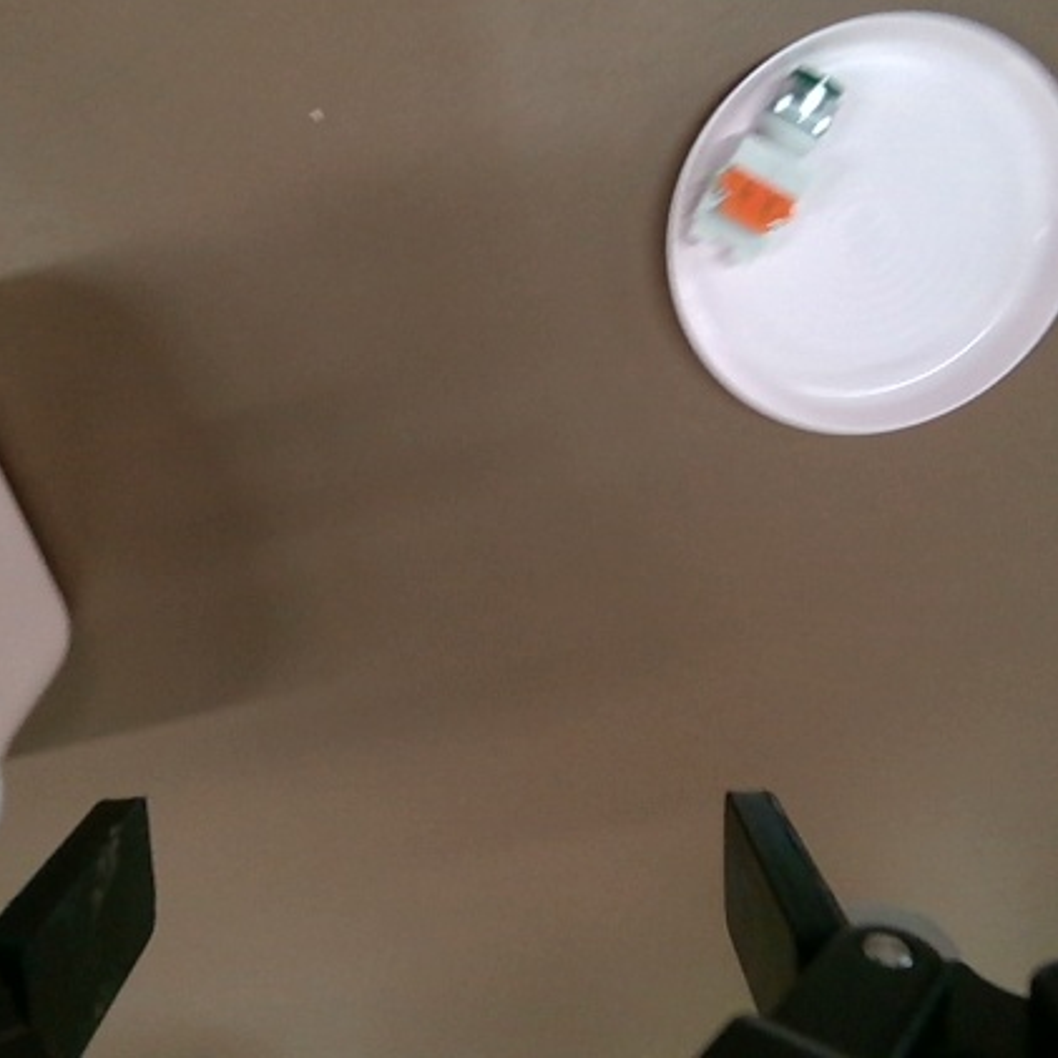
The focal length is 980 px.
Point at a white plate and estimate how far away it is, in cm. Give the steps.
Location: (926, 265)
Edges: (720, 381), (1038, 63)
Size in pixels = sqrt((1038 - 720)^2 + (381 - 63)^2) = 450 px
True size ≈ 18.8 cm
Depth = focal length * true size / size in pixels = 980 * 18.8 / 450 = 40.9 cm
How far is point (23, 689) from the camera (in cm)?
46.5
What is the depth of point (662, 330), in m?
0.470
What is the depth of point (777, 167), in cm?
41.5
